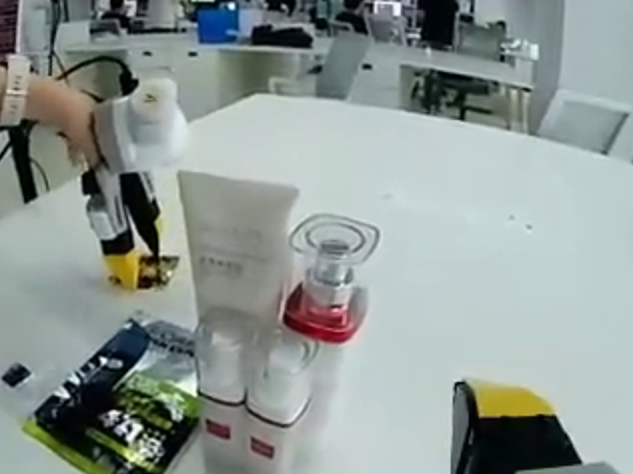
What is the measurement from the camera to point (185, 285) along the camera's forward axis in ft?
1.362

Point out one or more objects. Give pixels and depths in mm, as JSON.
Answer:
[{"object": "white tube", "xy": [235, 249], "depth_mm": 204}, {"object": "red-collared pump bottle", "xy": [327, 289], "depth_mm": 205}]

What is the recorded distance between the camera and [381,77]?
222.2 centimetres

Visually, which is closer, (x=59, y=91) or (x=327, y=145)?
(x=59, y=91)

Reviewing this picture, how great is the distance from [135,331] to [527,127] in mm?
2668

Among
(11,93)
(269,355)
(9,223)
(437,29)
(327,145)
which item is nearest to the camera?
(269,355)

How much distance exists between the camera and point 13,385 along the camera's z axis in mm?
265

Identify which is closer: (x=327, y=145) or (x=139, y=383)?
(x=139, y=383)

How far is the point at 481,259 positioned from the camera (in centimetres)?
49.9

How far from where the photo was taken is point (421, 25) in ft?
11.622

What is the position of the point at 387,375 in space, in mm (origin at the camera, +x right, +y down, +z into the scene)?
(63, 113, 336)

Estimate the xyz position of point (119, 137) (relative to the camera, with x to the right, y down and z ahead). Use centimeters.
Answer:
(-15.8, -8.2, 31.0)

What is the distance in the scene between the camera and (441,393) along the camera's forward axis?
1.054 feet

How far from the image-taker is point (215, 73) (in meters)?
2.523

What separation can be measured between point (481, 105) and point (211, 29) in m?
2.231

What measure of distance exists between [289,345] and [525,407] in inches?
4.81

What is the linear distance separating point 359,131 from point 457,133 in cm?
26.0

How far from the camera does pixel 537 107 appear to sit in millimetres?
2572
